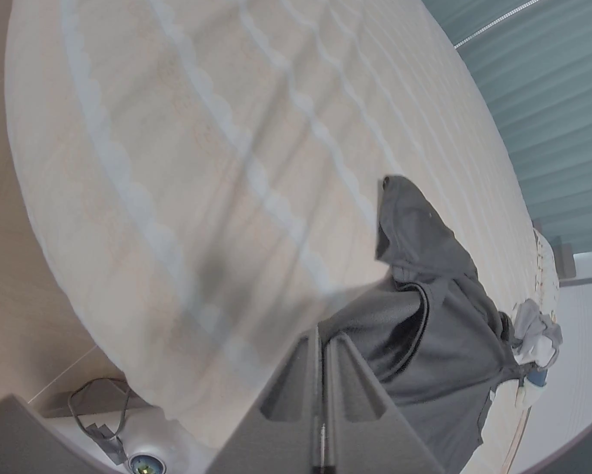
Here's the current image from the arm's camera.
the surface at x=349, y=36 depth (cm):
22
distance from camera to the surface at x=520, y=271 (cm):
53
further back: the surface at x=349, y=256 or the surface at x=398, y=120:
surface at x=398, y=120
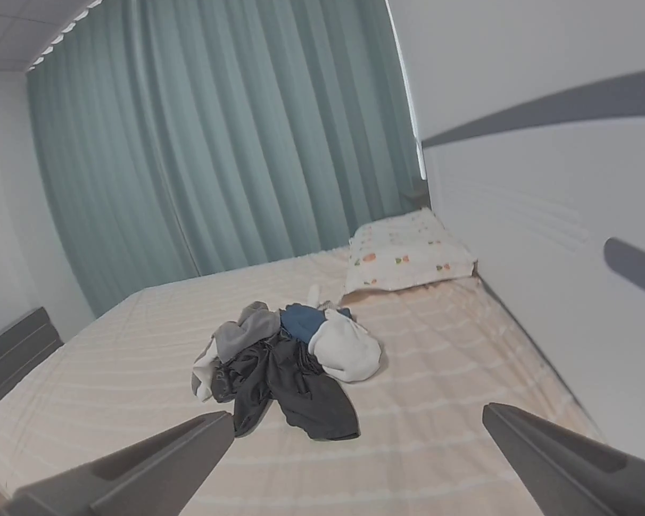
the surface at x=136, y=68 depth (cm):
161
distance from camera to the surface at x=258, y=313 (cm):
65
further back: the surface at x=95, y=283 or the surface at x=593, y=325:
surface at x=95, y=283
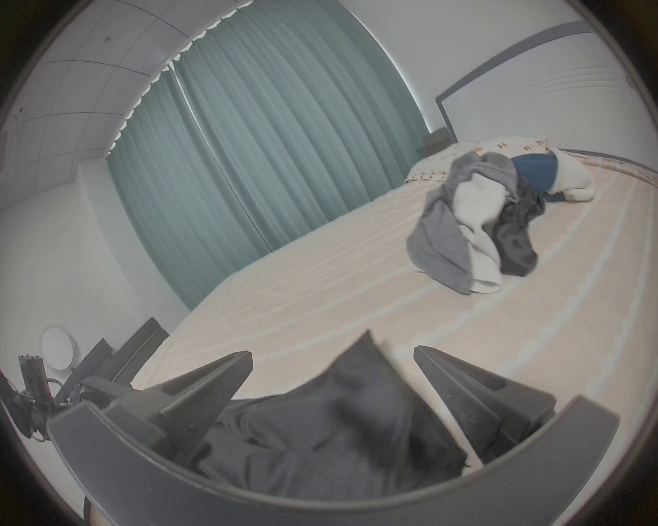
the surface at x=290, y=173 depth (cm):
134
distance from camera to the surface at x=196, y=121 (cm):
112
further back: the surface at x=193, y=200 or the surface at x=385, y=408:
surface at x=193, y=200
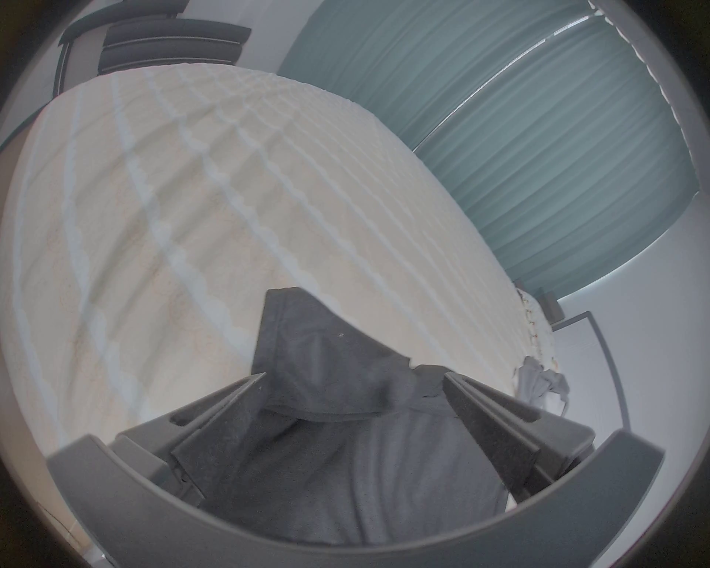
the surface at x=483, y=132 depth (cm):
92
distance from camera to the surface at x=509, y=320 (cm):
59
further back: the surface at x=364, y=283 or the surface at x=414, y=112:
surface at x=414, y=112
